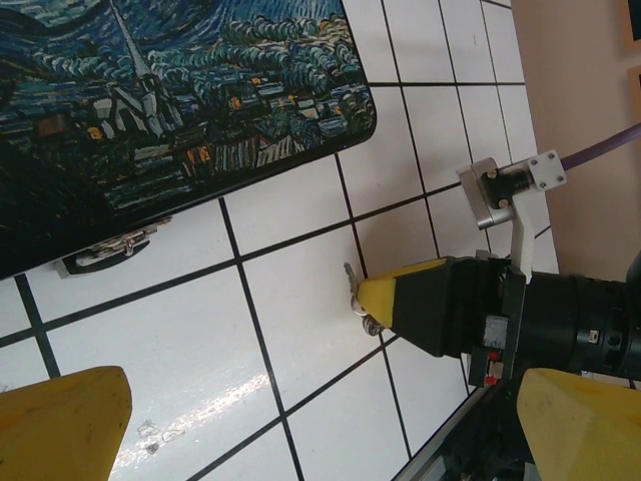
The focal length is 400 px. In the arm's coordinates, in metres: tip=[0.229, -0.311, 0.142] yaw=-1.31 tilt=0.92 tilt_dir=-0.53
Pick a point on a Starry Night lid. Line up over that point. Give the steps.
Starry Night lid: pixel (145, 107)
Where the gripper would land: (137, 339)
Error right in the picture ≈ -0.030 m, ignoring height (the point only appears right of the landing spot because of the viewpoint)
Error up in the picture ≈ 0.076 m
Picture right, in the arm's axes = (cos(yaw), sin(yaw)) = (cos(-1.31), sin(-1.31)) = (0.258, -0.966)
Picture up, in the arm's axes = (-sin(yaw), cos(yaw)) = (0.966, 0.258)
Move = error right * picture right + error up * picture up = -0.030 * (0.258, -0.966) + 0.076 * (0.966, 0.258) = (0.066, 0.049) m
Target = tip + move = (0.229, -0.311) + (0.066, 0.049) = (0.295, -0.262) m
Distance to move = sqrt(0.066^2 + 0.049^2) = 0.082 m
Lined up before moving (within 0.02 m)? 0.082 >= 0.02, so no
